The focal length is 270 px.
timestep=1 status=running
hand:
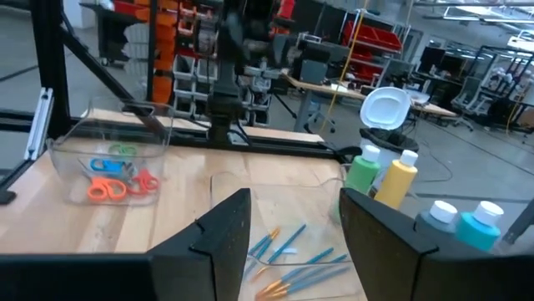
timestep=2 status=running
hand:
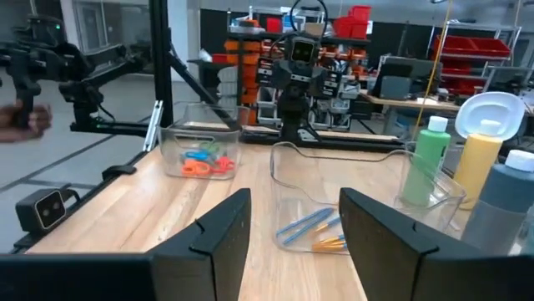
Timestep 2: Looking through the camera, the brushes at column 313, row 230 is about 17 inches away.
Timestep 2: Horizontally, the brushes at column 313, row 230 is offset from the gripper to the right.
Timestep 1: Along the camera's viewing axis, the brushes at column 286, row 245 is 18 inches out.
